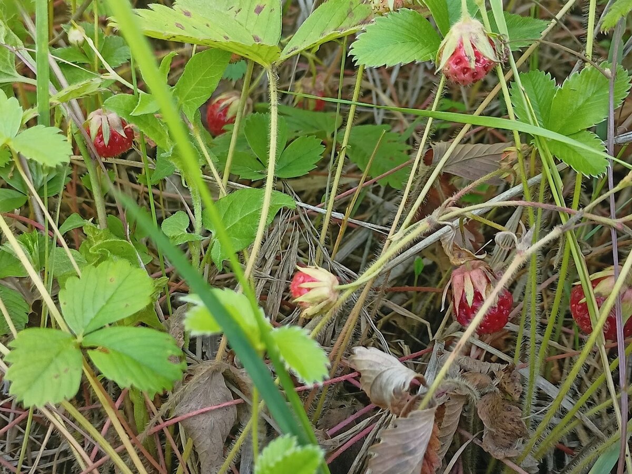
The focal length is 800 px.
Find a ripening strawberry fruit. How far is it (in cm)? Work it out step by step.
Position in the image: (476, 294)
Edges: (461, 265), (498, 331)
Apparent size = sqrt((498 - 461)^2 + (331 - 265)^2) = 76 px
True size ≈ 1.6 cm
Distance = focal length * true size / apparent size = 800 * 1.6 / 76 = 16.8 cm
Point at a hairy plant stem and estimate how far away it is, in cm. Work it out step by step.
Position in the image: (270, 168)
Edges: (247, 277), (274, 68)
Apparent size = sqrt((274 - 247)^2 + (277 - 68)^2) = 211 px
True size ≈ 4.5 cm
Distance = focal length * true size / apparent size = 800 * 4.5 / 211 = 17.1 cm
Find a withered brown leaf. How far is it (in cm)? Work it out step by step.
Position in the image: (383, 377)
Edges: (353, 347), (405, 399)
Apparent size = sqrt((405 - 353)^2 + (399 - 347)^2) = 74 px
True size ≈ 1.4 cm
Distance = focal length * true size / apparent size = 800 * 1.4 / 74 = 15.1 cm
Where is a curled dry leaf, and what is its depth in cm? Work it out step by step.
Position in the image: (474, 159)
Edges: (432, 158), (514, 160)
Apparent size = sqrt((514 - 432)^2 + (160 - 158)^2) = 82 px
True size ≈ 2.1 cm
Distance = focal length * true size / apparent size = 800 * 2.1 / 82 = 20.5 cm
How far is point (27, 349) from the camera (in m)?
0.145
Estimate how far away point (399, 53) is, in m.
0.173
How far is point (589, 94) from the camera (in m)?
0.168
